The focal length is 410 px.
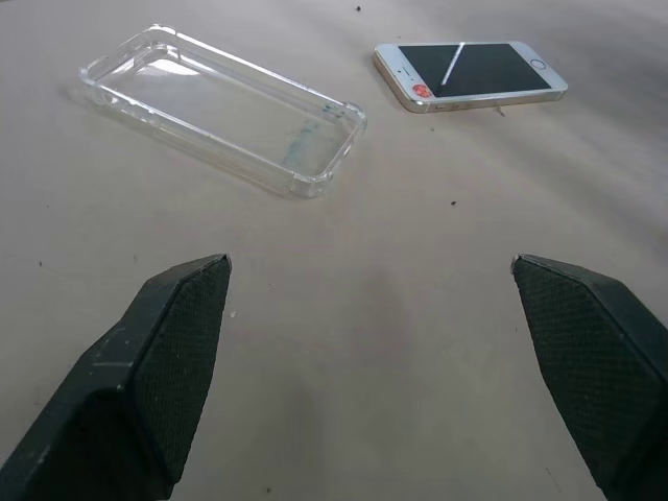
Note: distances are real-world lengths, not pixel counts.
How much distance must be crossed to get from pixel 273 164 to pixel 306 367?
89 millimetres

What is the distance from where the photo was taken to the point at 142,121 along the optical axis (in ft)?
0.557

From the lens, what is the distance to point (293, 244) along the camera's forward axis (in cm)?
15.1

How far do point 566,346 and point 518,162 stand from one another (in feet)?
0.509

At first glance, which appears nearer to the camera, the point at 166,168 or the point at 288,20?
the point at 166,168

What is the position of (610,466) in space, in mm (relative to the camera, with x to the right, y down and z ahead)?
(44, 34, 65)

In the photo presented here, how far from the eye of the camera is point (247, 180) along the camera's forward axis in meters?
0.164

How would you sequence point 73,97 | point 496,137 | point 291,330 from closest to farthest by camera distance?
point 291,330, point 73,97, point 496,137

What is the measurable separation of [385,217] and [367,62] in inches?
4.46

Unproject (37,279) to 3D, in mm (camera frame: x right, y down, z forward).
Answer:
(-90, 8, 123)

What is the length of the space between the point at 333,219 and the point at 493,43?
191 mm

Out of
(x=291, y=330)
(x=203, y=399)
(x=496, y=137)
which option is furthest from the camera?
(x=496, y=137)

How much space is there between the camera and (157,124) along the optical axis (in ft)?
0.557

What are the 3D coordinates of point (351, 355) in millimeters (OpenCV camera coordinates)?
(5, 32, 128)

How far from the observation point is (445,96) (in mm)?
217

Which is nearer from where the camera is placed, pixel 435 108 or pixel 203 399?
pixel 203 399

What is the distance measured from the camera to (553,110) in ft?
0.799

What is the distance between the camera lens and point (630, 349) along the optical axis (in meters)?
0.062

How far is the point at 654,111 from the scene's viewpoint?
0.863 feet

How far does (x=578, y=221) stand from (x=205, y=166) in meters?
0.167

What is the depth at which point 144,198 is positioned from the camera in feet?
0.489

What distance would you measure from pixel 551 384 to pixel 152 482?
73 millimetres

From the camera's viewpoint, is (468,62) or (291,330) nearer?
(291,330)
